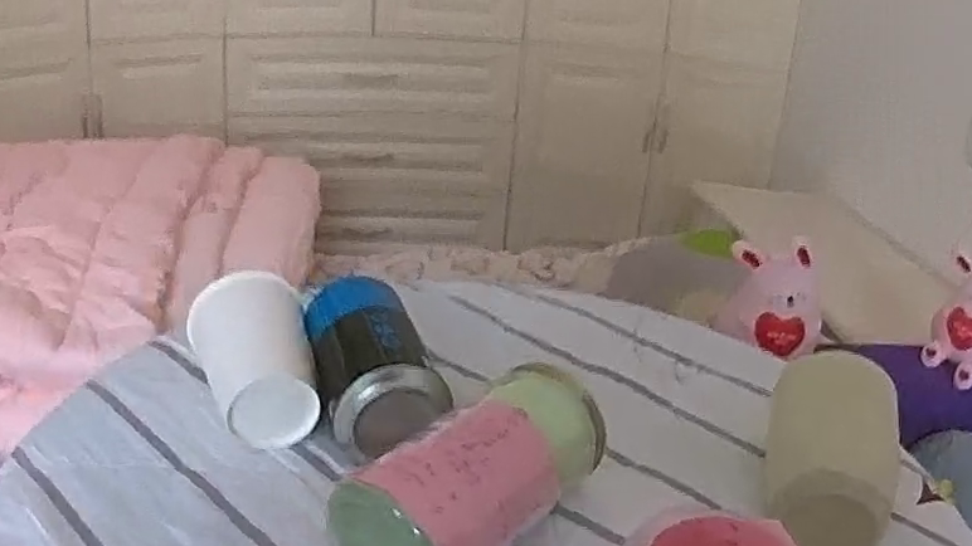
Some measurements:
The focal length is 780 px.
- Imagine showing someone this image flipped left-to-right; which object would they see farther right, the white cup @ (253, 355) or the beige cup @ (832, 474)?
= the white cup
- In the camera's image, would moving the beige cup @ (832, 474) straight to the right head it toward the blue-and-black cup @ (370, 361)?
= no
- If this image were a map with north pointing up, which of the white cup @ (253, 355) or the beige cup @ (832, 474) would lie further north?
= the white cup
